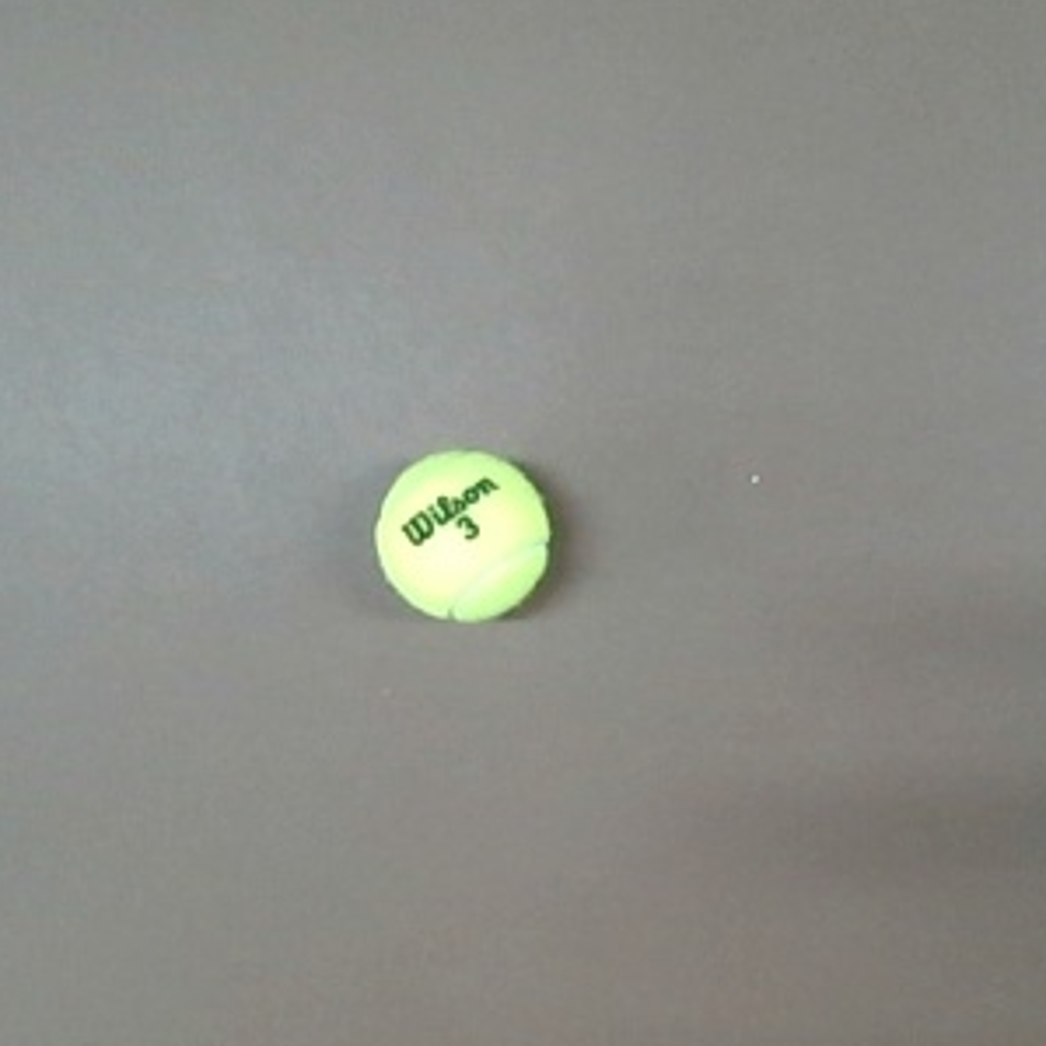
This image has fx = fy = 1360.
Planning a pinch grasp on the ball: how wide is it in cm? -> I'd put it at 6.9 cm.
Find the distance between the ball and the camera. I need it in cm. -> The depth is 51.9 cm.
